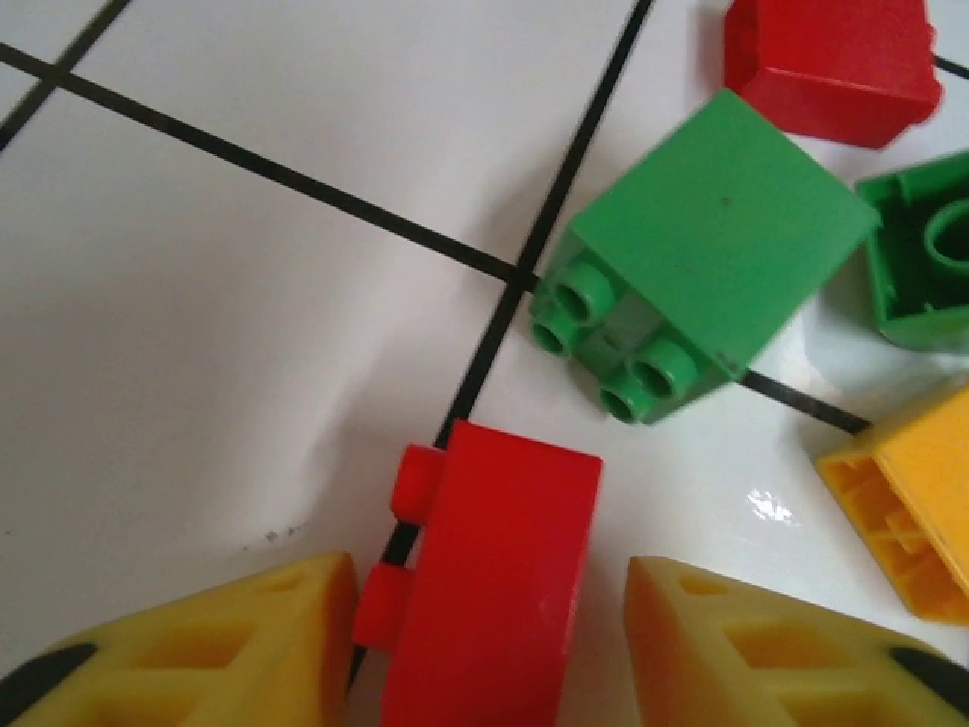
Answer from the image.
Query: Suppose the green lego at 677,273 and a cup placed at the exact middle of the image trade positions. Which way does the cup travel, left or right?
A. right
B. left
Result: A
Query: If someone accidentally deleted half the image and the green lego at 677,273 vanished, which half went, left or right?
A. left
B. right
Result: B
